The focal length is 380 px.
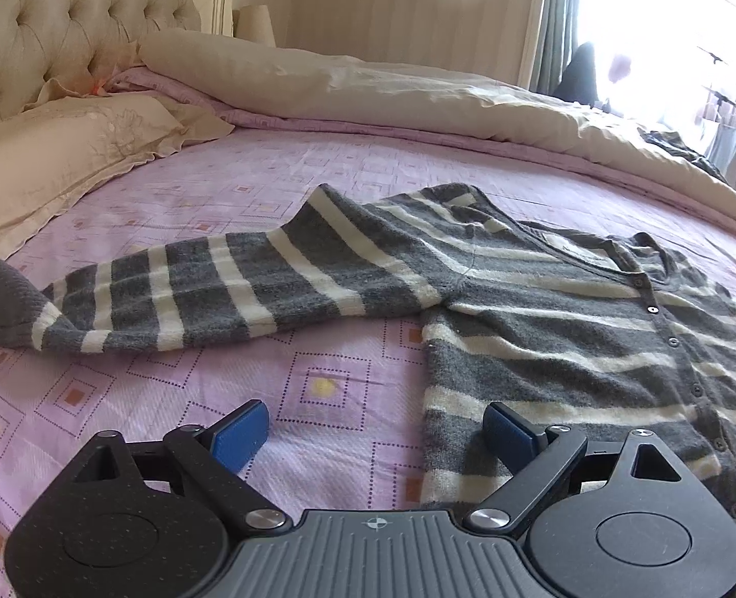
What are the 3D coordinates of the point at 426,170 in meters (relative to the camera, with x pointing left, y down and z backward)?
(-0.072, -0.161, -0.452)

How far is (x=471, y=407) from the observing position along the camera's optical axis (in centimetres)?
14.5

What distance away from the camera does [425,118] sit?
0.593 meters

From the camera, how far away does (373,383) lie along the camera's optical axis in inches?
6.36

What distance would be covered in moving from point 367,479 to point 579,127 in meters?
0.748

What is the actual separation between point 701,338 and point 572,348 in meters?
0.139

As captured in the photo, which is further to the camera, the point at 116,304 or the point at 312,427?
the point at 116,304

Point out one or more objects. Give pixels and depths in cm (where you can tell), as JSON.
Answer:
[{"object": "lilac patterned bedsheet", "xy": [329, 183]}, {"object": "grey-and-cream striped knitted cardigan", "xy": [559, 326], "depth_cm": 19.4}, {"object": "tufted cream headboard", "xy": [49, 41]}, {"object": "cream quilted duvet", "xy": [432, 97], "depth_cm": 58.6}]

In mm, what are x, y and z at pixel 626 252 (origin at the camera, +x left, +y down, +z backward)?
(-232, -46, -284)

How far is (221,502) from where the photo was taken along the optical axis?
62 mm

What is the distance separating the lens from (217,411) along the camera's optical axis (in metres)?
0.141

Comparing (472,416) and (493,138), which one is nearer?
(472,416)

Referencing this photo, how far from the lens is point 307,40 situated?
1950mm

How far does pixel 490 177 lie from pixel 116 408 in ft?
1.568

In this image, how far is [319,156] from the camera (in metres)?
0.456

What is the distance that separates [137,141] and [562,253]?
565 mm

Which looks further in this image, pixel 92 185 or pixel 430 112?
pixel 430 112

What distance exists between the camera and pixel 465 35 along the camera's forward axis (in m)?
1.648
